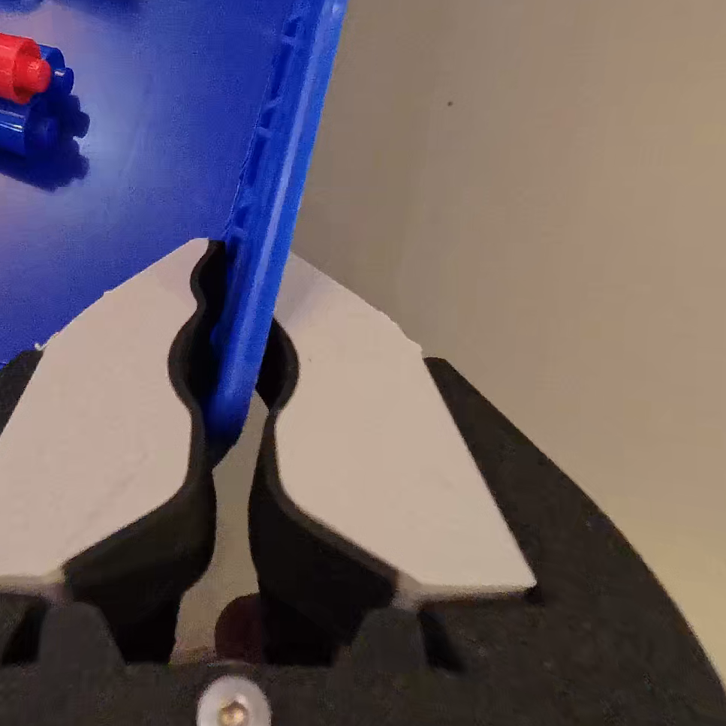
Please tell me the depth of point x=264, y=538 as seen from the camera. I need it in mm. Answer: 74 millimeters
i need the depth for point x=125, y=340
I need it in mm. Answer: 89 millimeters
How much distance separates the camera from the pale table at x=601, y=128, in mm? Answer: 238 millimeters
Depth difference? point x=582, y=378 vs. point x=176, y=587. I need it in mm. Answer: 146 millimeters
